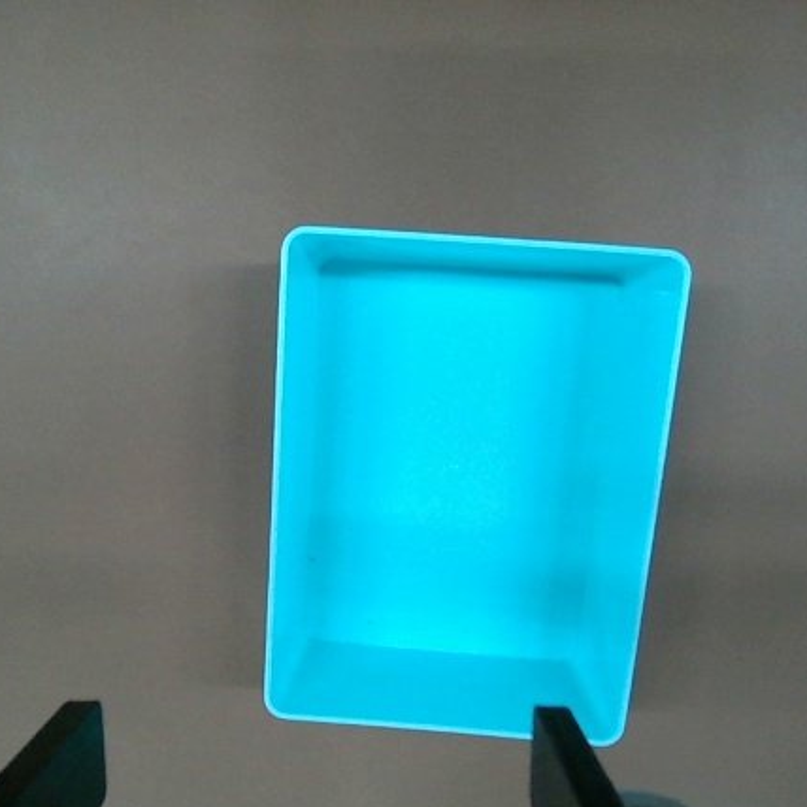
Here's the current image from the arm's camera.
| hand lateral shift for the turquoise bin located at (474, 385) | 9.0 cm right |
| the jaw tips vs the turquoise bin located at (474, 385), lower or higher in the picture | lower |
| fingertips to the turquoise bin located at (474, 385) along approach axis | 38.6 cm |
